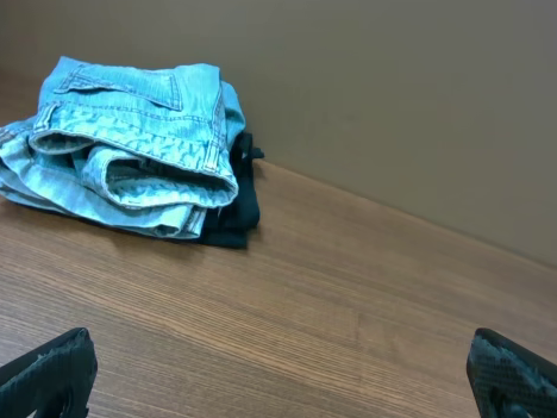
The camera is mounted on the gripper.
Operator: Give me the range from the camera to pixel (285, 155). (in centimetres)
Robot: 61.6
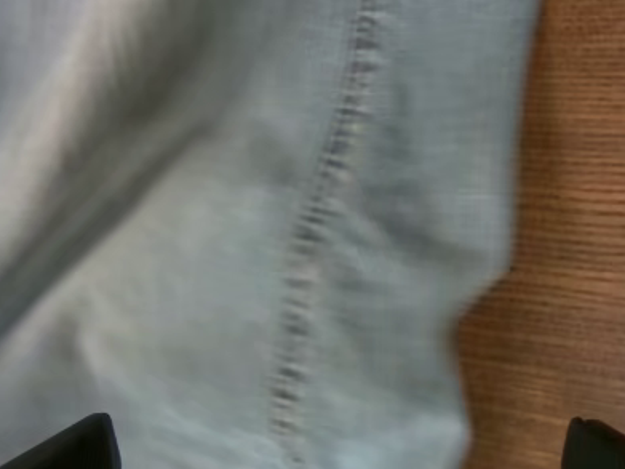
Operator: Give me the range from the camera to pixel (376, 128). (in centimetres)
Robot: 16.9
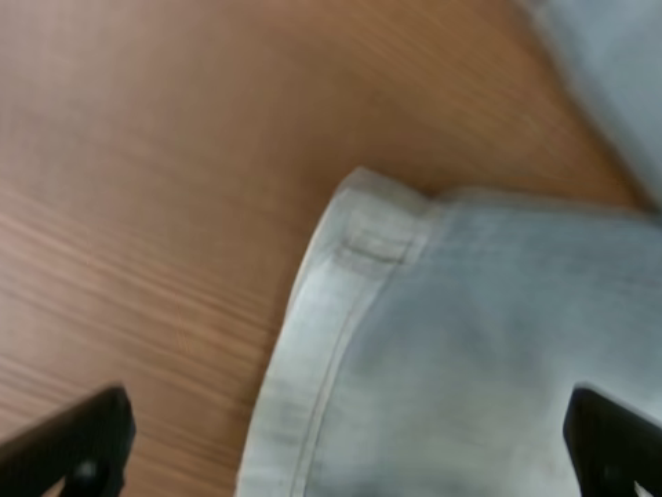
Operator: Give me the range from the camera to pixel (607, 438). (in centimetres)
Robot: 7.7
